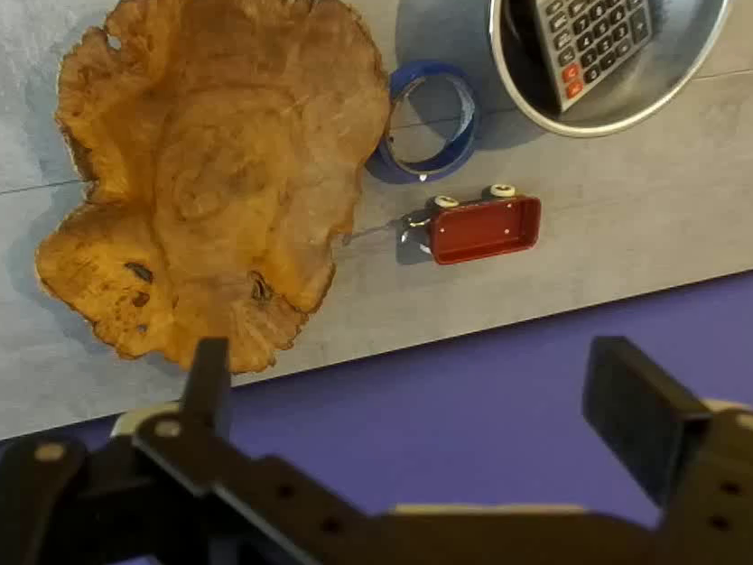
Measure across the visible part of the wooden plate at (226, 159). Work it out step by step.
Actual size ≈ 23.1 cm
Opposite edges: (59, 129), (356, 210)
Apparent size = √((356 − 59)² + (210 − 129)²) = 308 px
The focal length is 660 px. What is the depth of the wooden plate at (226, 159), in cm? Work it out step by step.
Distance from the camera = focal length × actual size ÷ apparent size = 660 × 23.1 ÷ 308 = 49.5 cm
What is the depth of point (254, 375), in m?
0.643
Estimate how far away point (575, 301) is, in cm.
70.3
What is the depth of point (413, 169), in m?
0.563
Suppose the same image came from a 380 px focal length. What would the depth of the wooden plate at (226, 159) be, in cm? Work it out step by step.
Distance from the camera = focal length × actual size ÷ apparent size = 380 × 23.1 ÷ 308 = 28.5 cm
